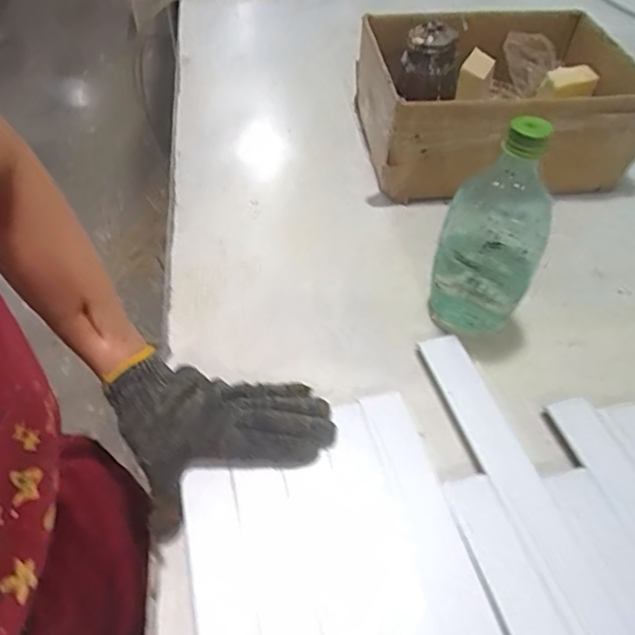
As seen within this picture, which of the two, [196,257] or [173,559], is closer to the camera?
[173,559]

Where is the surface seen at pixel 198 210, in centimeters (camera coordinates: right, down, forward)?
(-15.0, -13.3, 68.1)

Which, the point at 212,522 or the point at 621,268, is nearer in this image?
the point at 212,522

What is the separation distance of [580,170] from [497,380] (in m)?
0.347

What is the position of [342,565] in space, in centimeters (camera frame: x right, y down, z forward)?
(1.8, 17.9, 38.7)

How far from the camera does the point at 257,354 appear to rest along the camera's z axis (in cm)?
52.4

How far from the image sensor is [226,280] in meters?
0.594

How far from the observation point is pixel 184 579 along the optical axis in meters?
0.381

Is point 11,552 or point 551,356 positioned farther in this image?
point 551,356

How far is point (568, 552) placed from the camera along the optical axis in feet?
1.294

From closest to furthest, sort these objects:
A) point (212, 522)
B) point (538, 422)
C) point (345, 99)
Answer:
point (212, 522)
point (538, 422)
point (345, 99)

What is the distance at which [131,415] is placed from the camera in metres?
0.417

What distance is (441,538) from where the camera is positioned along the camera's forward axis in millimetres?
396

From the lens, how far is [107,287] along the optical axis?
428 mm

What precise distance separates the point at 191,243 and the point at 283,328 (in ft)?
0.564

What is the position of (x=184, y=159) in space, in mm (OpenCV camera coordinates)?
(-187, -221, 764)

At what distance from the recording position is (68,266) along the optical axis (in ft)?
1.343

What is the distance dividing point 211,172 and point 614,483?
0.611m

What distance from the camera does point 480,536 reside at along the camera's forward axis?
1.311ft

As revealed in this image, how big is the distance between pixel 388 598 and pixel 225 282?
355 millimetres

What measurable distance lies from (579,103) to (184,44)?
2.292 feet

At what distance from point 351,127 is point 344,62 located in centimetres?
24.3

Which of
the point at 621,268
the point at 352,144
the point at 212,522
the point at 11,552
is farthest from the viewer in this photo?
the point at 352,144
